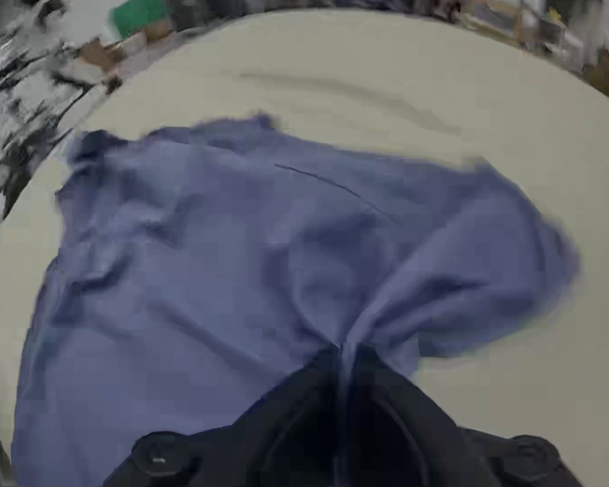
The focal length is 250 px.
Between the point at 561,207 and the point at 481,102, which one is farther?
the point at 481,102

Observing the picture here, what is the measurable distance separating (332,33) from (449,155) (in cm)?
50.6

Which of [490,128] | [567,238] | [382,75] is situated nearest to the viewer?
[567,238]

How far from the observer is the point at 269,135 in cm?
24.2

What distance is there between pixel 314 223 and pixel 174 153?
18.0 cm

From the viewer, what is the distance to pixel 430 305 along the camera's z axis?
0.147 metres

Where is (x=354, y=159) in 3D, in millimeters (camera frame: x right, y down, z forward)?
(42, -73, 210)

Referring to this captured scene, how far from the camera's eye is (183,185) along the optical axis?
0.751 feet

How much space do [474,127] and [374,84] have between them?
0.136m

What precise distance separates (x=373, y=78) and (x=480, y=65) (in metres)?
0.302

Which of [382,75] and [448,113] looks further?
[382,75]

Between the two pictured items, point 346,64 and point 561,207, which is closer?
point 561,207

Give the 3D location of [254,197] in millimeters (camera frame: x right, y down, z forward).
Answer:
(-43, -39, 213)

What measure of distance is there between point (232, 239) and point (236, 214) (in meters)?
0.023

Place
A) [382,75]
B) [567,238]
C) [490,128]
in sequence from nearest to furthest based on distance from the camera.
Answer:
1. [567,238]
2. [490,128]
3. [382,75]

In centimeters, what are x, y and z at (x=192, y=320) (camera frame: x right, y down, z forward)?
(-8.9, 5.9, 18.4)

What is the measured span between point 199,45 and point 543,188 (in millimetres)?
869

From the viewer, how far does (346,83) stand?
27.7 cm

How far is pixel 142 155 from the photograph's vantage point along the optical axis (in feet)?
0.840

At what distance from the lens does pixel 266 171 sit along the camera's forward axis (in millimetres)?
219

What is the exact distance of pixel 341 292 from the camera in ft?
0.536

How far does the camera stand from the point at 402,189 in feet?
0.625

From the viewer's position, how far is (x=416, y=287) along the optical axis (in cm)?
15.1
